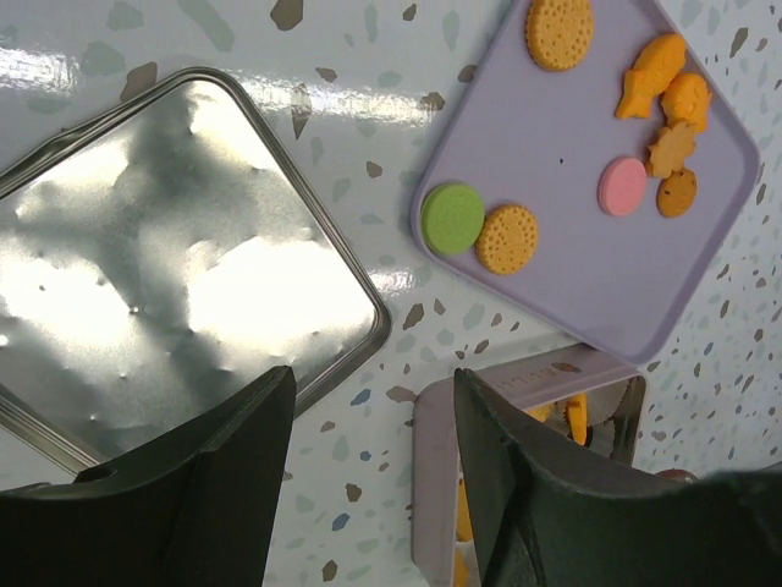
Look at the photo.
After rotating the frame by 180°, which direction from the orange fish-shaped cookie @ [661, 61], left or right, would you look to find the round dotted cookie @ [506, 245]?
Answer: right
When passing the orange fish-shaped cookie @ [661, 61] over to the round dotted cookie @ [506, 245], does the object travel rightward in the photo?
Answer: no
To open up the sideways distance to the pink cookie @ [623, 182], should the arm shift left or right as seen by the wrist camera?
Answer: left
